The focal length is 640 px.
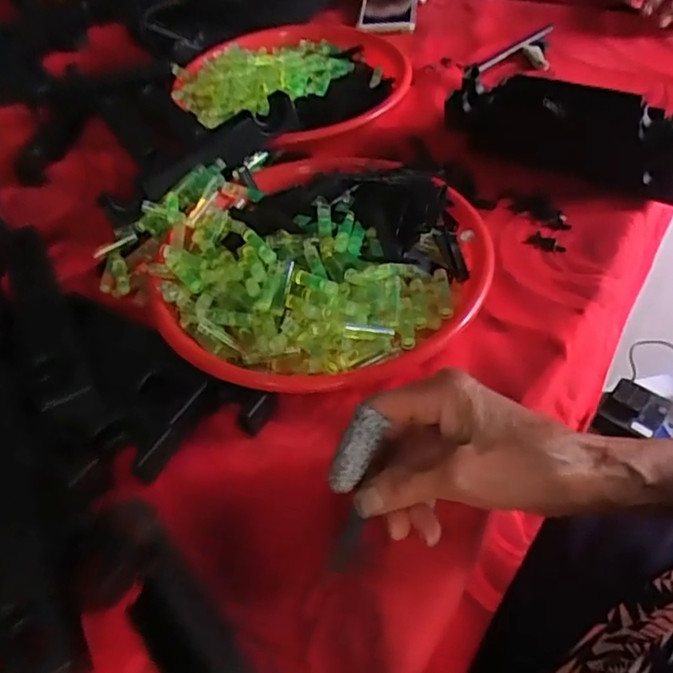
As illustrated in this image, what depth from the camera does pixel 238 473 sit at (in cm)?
39.5

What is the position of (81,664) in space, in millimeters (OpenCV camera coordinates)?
(-124, 160, 310)

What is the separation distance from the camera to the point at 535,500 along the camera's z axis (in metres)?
0.30

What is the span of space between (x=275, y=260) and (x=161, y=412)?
0.444ft

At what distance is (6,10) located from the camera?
3.288 ft

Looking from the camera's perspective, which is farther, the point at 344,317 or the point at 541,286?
the point at 541,286

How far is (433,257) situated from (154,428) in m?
0.24

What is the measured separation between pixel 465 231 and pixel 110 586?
1.102 feet

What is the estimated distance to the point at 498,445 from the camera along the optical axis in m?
0.30

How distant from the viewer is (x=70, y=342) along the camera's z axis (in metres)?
0.43

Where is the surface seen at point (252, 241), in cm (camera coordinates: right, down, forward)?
(-6.3, -7.0, 47.2)

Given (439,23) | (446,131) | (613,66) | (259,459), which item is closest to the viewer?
(259,459)

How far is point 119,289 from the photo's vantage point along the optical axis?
1.656 feet

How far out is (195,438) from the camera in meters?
0.41

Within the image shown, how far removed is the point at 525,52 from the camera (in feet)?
2.36

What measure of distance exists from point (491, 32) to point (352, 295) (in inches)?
18.47

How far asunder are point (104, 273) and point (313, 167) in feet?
0.65

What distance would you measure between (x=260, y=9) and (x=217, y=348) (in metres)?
0.55

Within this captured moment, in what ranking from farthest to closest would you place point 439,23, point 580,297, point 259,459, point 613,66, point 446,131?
point 439,23 > point 613,66 > point 446,131 > point 580,297 > point 259,459

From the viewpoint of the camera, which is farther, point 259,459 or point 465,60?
point 465,60

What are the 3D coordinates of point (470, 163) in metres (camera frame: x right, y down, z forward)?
(0.124, -0.160, 0.588)

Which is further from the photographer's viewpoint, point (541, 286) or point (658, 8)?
point (658, 8)

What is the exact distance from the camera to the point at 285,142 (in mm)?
595
